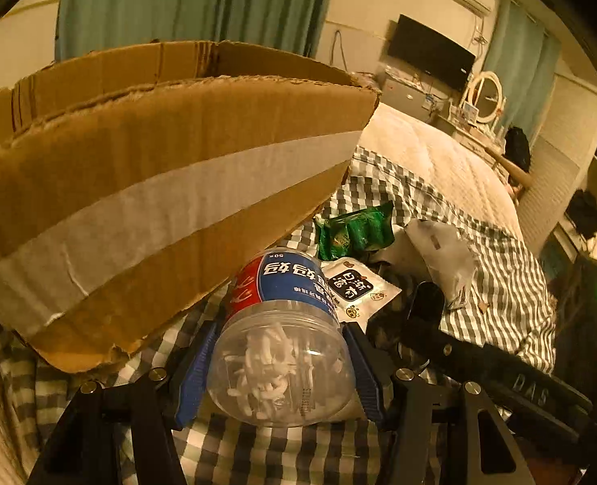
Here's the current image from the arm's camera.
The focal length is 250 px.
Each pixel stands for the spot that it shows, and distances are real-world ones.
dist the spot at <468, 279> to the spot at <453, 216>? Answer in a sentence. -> The real-world distance between the spot at <468, 279> and the spot at <453, 216> is approximately 20.9 cm.
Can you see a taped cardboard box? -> yep
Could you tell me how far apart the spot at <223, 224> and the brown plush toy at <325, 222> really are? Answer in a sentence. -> No brown plush toy in view, so I can't say.
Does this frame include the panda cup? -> nope
